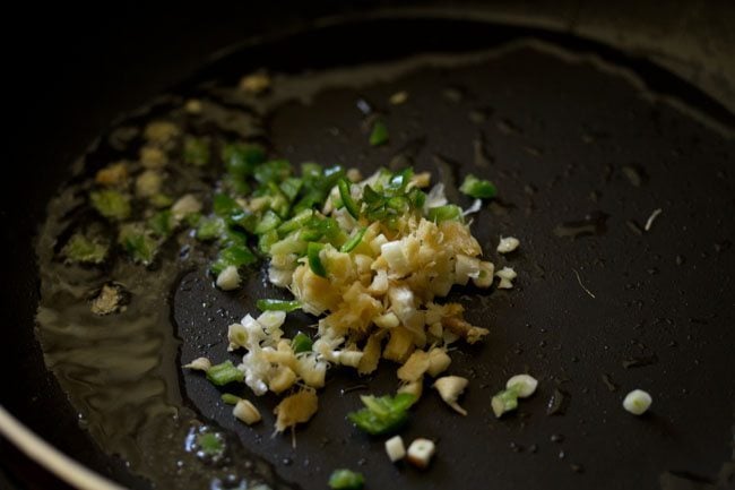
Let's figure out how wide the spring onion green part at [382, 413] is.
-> 0.7 centimeters
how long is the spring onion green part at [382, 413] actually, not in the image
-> 1.2 centimeters
